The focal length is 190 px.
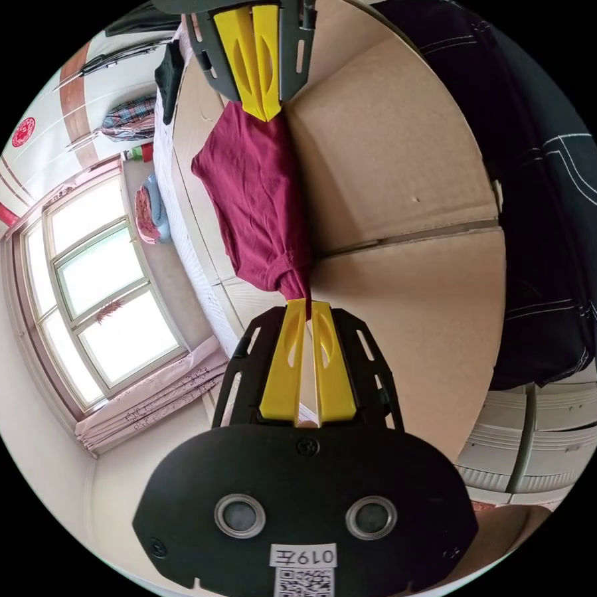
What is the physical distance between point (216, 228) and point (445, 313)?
554 mm

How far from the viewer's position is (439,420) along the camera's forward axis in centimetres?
16.7

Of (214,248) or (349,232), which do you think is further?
(214,248)

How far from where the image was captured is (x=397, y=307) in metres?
0.170

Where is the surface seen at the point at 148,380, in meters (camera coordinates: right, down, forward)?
(-1.993, 1.062, 1.870)

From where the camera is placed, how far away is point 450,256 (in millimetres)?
112

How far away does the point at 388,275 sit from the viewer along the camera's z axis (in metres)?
0.164

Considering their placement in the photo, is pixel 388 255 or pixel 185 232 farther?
pixel 185 232

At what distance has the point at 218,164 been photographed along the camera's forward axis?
0.810ft

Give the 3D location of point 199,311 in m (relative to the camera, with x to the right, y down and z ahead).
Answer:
(-1.378, 0.169, 2.407)

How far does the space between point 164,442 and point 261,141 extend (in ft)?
9.843

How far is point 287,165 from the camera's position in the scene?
0.168 metres

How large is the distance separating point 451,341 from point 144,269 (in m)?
3.106

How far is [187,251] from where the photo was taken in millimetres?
1361

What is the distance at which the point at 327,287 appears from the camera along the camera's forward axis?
0.773 ft

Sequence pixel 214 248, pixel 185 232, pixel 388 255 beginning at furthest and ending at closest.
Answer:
pixel 185 232 → pixel 214 248 → pixel 388 255

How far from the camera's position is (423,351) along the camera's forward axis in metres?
0.162

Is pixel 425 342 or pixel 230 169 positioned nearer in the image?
pixel 425 342

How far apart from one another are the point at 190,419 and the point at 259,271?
2.718m

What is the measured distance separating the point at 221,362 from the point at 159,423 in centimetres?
136.4

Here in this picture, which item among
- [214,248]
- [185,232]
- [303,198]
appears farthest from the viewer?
[185,232]

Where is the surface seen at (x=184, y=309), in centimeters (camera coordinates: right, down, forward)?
(-157.4, 14.8, 231.3)

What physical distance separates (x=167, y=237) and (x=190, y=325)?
1.204 metres
